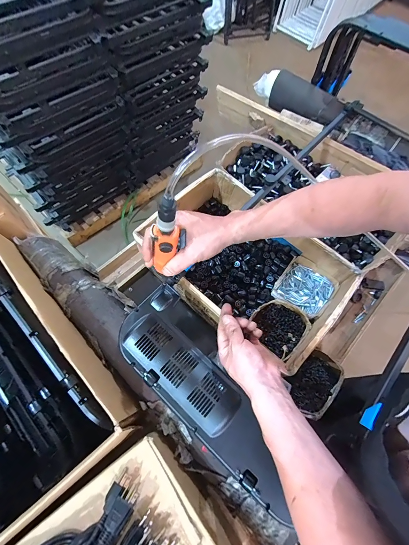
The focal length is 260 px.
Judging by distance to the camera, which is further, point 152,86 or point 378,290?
point 152,86

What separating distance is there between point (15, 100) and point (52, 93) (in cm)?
13.5

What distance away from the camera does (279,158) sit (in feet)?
2.995

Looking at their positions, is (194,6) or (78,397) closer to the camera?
(78,397)

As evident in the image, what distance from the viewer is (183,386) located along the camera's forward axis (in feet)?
1.553

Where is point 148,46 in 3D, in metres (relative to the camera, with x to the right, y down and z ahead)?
(-0.331, -1.343, 1.517)

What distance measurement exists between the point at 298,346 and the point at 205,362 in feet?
0.916

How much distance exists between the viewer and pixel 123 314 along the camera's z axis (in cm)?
58.1

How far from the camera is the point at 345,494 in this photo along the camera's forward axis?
32.3 cm

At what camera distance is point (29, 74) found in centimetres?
89.0

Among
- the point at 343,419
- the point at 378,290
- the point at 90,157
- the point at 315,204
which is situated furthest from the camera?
the point at 90,157

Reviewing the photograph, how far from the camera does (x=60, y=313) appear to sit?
0.578 m

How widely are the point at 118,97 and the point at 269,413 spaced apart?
1.371 meters

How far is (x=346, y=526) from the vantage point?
0.296 m

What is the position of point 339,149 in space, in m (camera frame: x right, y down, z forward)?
(0.445, -0.407, 0.844)

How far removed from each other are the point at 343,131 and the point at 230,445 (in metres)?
1.025

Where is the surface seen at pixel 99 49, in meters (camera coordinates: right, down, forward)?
(-0.391, -0.831, 0.952)

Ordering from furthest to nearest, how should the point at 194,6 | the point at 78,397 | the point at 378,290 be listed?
the point at 194,6 → the point at 378,290 → the point at 78,397

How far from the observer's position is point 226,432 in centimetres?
45.8

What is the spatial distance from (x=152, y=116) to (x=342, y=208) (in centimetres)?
190.4

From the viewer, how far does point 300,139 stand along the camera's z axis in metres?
0.900

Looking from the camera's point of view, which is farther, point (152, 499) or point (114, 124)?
point (114, 124)

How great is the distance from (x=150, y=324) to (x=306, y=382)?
0.474 metres
